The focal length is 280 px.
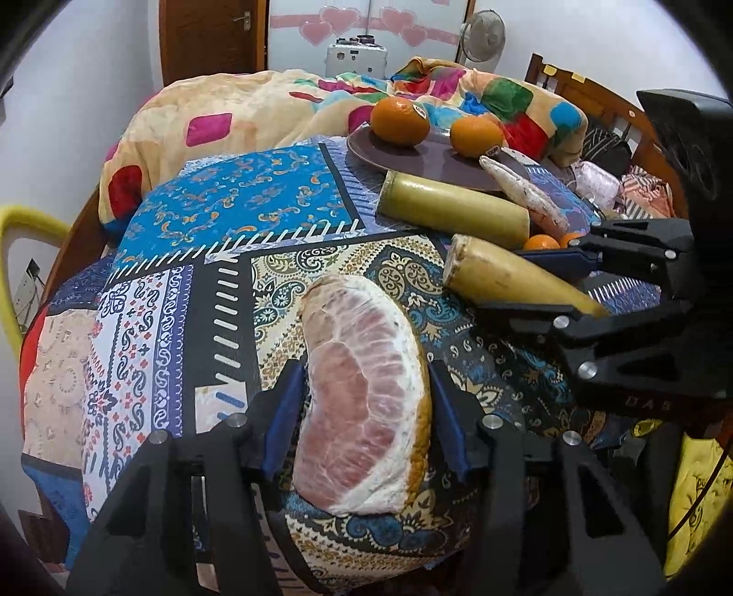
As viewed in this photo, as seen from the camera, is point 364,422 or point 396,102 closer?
point 364,422

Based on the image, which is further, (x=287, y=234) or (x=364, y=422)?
(x=287, y=234)

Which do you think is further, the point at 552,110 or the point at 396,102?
the point at 552,110

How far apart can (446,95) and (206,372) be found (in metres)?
0.974

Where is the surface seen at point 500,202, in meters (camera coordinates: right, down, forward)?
(0.092, -0.064, 0.172)

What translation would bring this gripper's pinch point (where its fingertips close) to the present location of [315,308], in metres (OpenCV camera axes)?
(-0.024, -0.029, 0.001)

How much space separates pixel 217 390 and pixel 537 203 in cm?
22.7

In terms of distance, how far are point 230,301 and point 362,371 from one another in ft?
0.283

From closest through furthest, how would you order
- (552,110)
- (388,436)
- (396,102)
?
(388,436)
(396,102)
(552,110)

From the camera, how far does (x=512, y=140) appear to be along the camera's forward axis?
0.543 metres

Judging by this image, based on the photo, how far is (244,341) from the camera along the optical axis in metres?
0.127

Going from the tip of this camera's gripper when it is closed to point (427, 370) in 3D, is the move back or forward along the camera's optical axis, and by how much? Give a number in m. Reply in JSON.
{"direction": "back", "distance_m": 0.025}

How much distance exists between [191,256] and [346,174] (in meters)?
0.150

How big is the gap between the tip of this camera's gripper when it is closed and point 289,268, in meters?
0.073

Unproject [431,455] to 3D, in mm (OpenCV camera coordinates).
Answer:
(25, 63, 96)

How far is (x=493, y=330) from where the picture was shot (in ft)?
0.433

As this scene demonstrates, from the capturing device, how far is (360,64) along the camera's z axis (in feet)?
4.055

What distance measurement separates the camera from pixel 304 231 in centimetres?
18.4

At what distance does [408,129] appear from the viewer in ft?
0.833

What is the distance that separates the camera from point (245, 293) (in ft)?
0.480

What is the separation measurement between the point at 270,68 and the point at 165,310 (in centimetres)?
204.1

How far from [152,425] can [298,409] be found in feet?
0.244

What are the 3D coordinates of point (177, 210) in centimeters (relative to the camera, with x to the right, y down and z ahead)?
(-16.5, -7.4, 19.6)

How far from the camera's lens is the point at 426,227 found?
195 millimetres

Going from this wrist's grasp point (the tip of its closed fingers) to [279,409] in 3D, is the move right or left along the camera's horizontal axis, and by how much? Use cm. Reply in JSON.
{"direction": "left", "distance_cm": 2.9}

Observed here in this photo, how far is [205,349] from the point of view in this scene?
121 millimetres

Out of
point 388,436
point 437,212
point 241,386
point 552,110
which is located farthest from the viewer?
point 552,110
